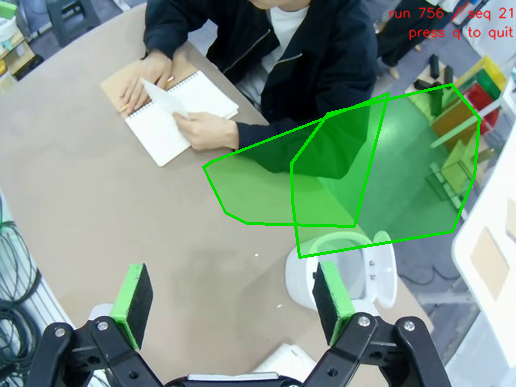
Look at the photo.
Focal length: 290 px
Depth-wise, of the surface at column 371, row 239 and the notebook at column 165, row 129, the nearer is the notebook at column 165, row 129.
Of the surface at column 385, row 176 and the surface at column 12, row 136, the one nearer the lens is the surface at column 12, row 136.
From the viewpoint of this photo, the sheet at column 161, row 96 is 57.4cm away.
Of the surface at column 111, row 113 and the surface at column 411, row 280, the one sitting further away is the surface at column 411, row 280.
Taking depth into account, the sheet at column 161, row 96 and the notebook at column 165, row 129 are 7.3cm apart.
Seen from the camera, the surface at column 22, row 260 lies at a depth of 59.1cm.
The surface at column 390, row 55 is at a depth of 182.8cm.
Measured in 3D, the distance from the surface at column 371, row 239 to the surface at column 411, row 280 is 37.9cm.
